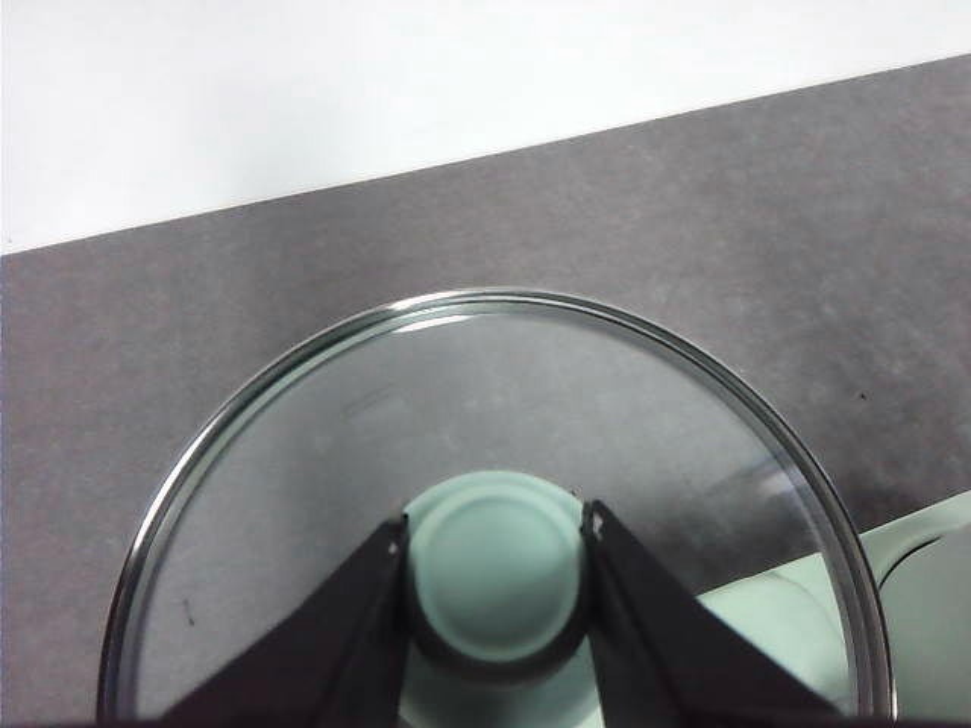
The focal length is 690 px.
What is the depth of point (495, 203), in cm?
54.9
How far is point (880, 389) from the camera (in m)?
0.491
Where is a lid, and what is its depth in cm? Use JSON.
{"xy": [261, 530], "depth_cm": 35.8}
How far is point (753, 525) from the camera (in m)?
0.396
